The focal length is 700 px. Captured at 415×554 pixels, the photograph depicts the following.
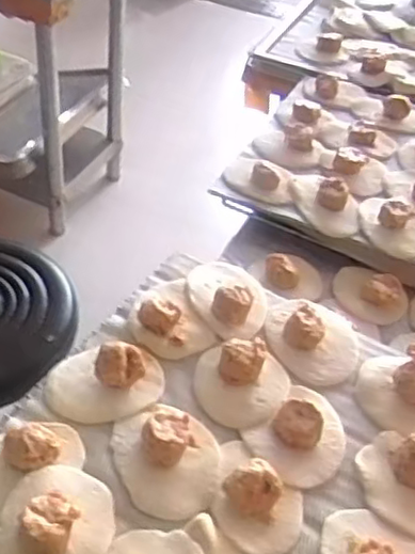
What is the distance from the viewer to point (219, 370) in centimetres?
66.2

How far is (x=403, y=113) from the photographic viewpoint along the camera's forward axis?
1098 millimetres

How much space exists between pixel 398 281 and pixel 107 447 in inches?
17.05

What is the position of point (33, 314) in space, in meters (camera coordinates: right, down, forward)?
(-0.246, 0.052, 0.973)

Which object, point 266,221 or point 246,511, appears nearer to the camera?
point 246,511

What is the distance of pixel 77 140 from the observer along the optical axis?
2026 mm

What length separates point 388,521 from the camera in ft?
1.905

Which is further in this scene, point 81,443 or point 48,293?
point 48,293

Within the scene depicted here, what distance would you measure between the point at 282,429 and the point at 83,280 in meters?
1.382

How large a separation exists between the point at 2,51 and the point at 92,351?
194.7 centimetres

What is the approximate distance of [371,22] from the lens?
4.330 ft

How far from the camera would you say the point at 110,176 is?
2.177 meters

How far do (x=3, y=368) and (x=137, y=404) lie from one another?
0.356 m

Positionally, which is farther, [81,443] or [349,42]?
[349,42]

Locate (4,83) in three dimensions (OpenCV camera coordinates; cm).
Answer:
(-66.4, -63.3, 222.0)

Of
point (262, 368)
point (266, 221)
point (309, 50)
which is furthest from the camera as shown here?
point (309, 50)

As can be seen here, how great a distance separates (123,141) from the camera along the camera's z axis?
2218mm

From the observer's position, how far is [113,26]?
78.15 inches

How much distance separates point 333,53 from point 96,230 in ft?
3.320

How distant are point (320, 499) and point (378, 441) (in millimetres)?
80

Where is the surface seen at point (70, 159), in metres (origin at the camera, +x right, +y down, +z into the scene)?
(-0.400, -0.344, 2.006)

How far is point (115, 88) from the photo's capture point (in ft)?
7.291

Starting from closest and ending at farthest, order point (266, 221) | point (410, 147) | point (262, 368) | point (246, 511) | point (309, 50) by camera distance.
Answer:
point (246, 511) < point (262, 368) < point (266, 221) < point (410, 147) < point (309, 50)
